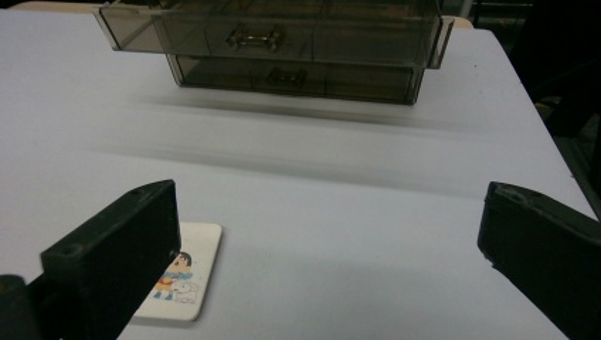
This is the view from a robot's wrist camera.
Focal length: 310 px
The card at pixel 186,272 to the drawer box at pixel 284,48, how far, in inches?

5.8 inches

Distance between pixel 526,167 and pixel 190,114 please
Give it in inches.

10.8 inches

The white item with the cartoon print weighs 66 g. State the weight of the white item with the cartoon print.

The white item with the cartoon print weighs 66 g.

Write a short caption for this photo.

Gripper above a white table with translucent drawers

camera to the card at pixel 186,272 distance pls
Give it in inches.

6.9 inches

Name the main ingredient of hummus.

Chickpeas

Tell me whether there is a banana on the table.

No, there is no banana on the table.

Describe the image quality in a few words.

Slightly soft and grainy, with dim lighting

